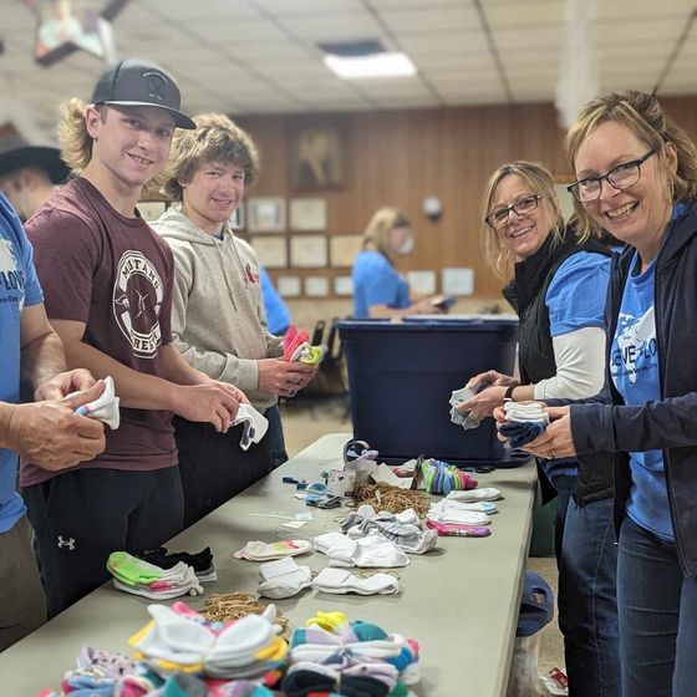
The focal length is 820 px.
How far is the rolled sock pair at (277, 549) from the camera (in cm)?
159.7
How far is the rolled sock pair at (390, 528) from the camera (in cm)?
168.0
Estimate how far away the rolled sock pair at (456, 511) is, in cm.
180.8
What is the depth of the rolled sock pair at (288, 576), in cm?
141.7
